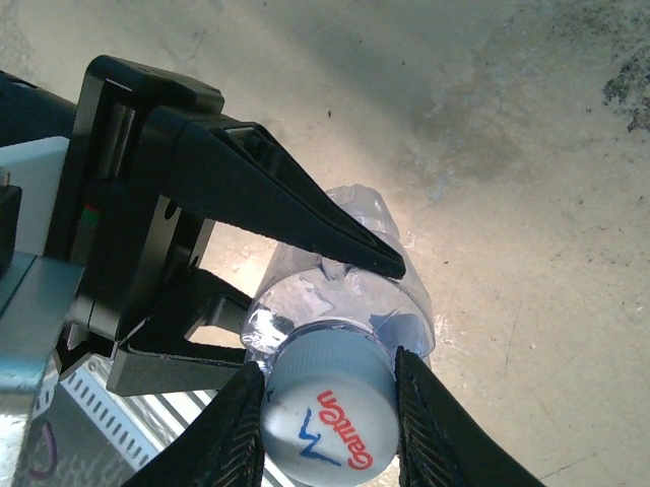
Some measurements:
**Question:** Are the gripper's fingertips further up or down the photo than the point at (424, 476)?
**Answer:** up

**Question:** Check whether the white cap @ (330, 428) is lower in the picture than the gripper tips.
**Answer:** yes

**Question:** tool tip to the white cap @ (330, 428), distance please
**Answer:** 14 mm

